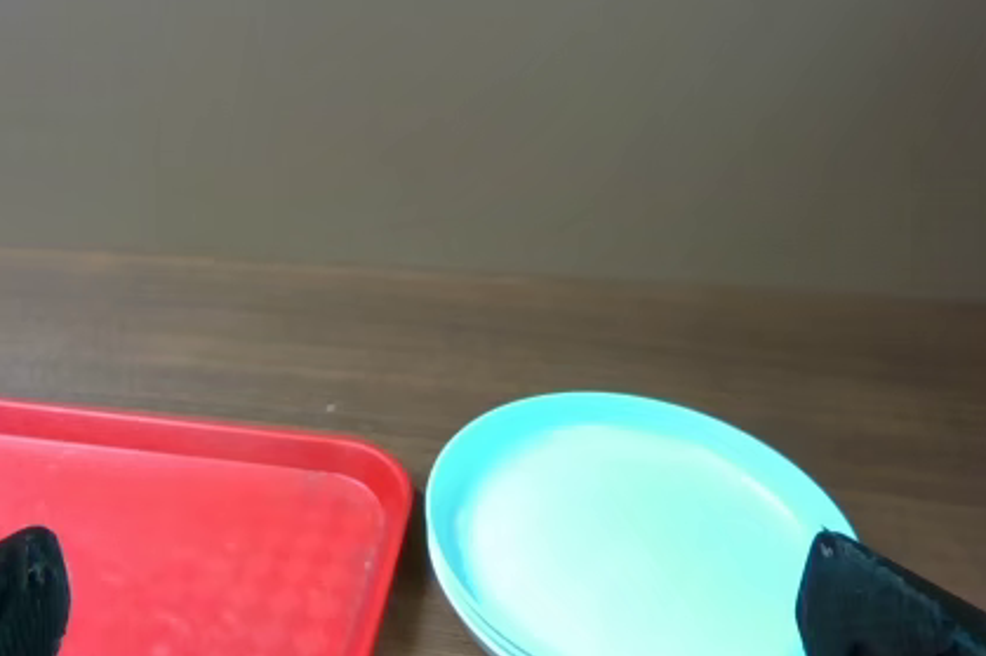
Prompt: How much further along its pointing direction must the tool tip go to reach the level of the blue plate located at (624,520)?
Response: 20.8 centimetres

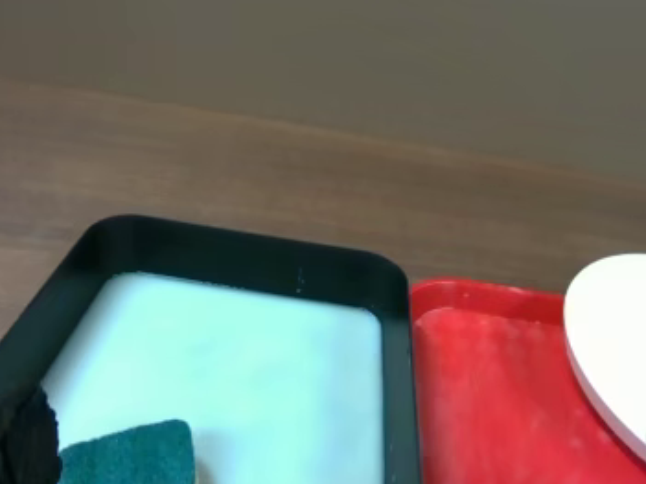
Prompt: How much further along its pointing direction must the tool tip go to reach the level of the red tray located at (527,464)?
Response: 13.7 centimetres

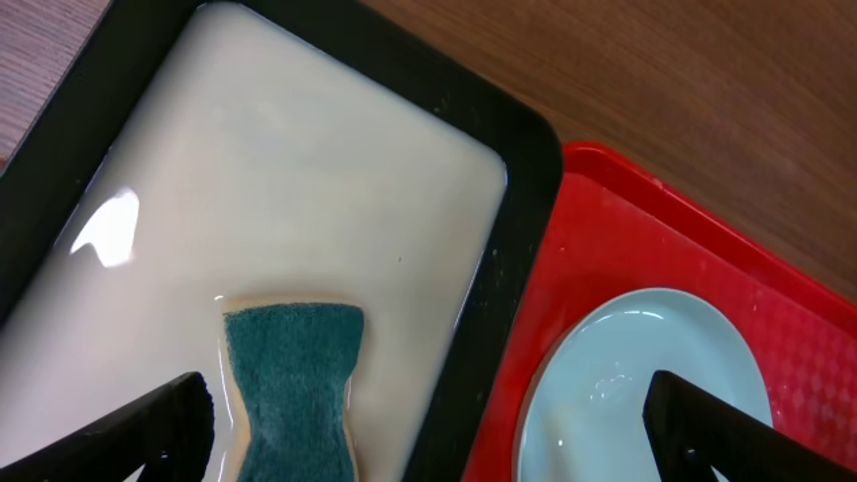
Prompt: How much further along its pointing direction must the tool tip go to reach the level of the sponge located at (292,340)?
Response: 6.2 centimetres

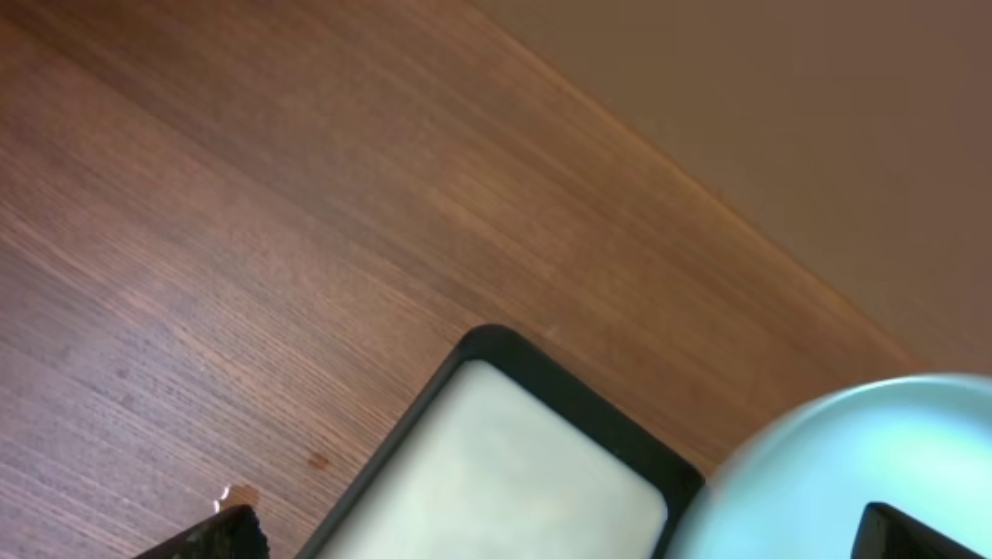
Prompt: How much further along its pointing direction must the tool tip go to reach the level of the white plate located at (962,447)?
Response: 10.2 centimetres

